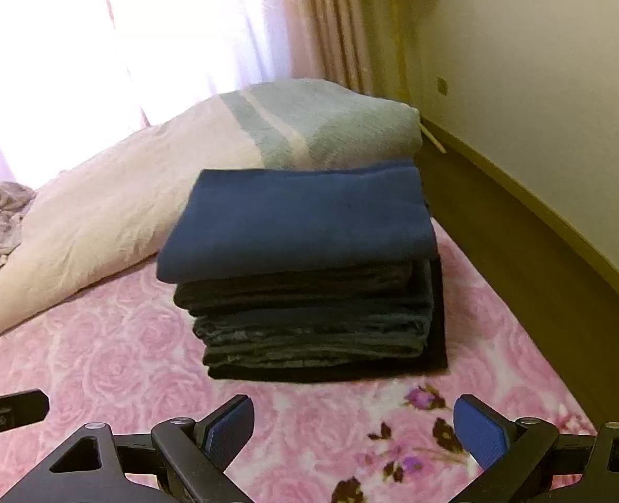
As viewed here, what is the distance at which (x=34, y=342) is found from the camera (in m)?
0.728

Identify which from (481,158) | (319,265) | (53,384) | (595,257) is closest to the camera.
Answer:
(319,265)

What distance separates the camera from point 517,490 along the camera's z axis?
0.179 ft

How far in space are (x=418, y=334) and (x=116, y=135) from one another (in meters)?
2.090

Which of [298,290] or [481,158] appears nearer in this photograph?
[298,290]

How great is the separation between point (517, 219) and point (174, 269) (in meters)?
1.519

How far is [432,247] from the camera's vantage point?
39.6 centimetres

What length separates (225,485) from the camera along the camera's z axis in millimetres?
63

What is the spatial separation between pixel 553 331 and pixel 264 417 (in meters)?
1.050

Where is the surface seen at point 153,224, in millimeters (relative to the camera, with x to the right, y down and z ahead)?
(-346, -67, 822)

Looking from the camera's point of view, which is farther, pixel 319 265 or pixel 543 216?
pixel 543 216

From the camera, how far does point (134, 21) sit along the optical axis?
5.507 ft

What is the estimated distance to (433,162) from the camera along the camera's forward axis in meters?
2.038

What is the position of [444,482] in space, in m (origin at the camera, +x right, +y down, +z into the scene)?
(0.149, 0.256, 0.364)

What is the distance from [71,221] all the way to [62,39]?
1.447m

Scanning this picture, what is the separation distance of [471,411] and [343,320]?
14.53 inches

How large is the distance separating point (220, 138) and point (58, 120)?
145.8cm

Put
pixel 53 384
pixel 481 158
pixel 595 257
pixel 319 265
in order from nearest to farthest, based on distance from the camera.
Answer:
pixel 319 265 → pixel 53 384 → pixel 595 257 → pixel 481 158

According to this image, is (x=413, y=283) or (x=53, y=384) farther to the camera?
(x=53, y=384)

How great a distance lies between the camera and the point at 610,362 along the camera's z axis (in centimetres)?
94.1

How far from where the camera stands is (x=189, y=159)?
37.68 inches

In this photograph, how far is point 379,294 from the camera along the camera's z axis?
1.445 ft

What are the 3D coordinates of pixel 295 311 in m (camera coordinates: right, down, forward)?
(-0.018, 0.075, 0.484)
